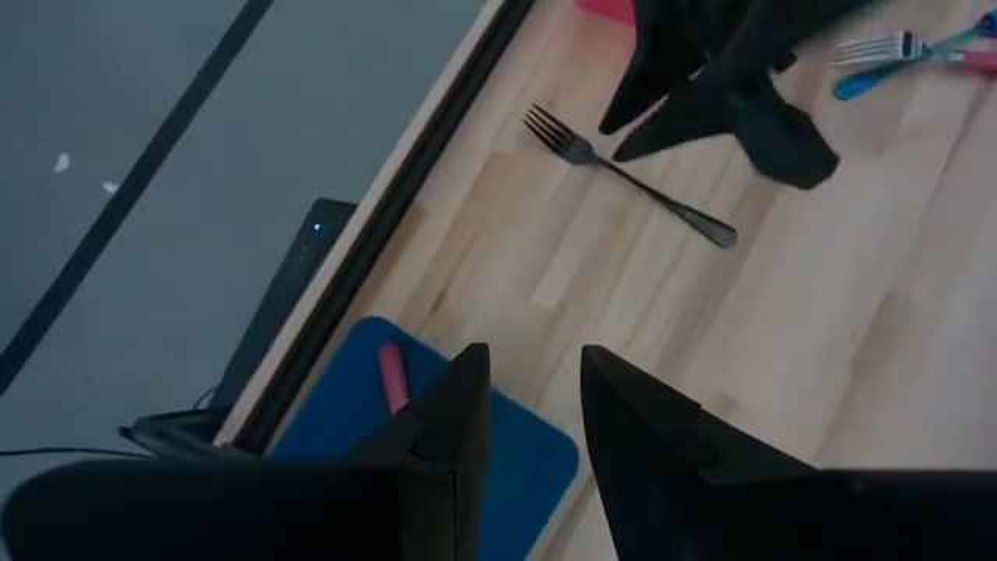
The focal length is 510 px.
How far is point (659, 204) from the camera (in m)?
0.433
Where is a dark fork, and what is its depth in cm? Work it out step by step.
Pixel: (552, 131)
Endpoints: (527, 117), (731, 245)
Apparent span = √((731 - 527)² + (245 - 117)²) = 241 px
Real span ≈ 21.0 cm
Distance from the camera = focal length · real span / apparent span = 510 · 21.0 / 241 = 44.4 cm
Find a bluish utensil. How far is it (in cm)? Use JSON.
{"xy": [863, 80], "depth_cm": 44.2}
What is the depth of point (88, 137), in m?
1.391
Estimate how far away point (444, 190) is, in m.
0.446
